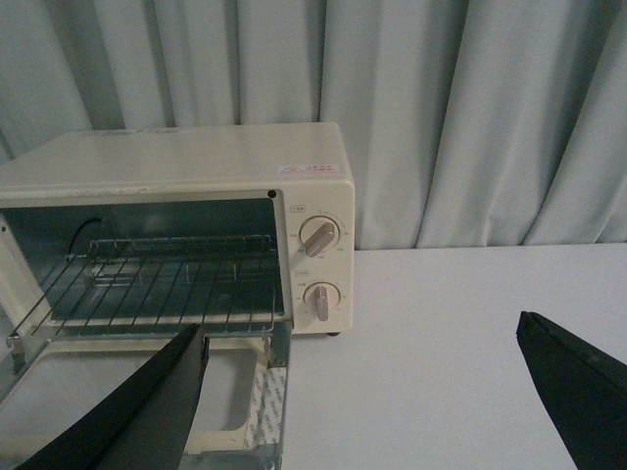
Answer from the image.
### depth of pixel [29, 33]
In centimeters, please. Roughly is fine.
Its depth is about 43cm.

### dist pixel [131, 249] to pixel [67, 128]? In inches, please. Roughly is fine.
That's roughly 7in.

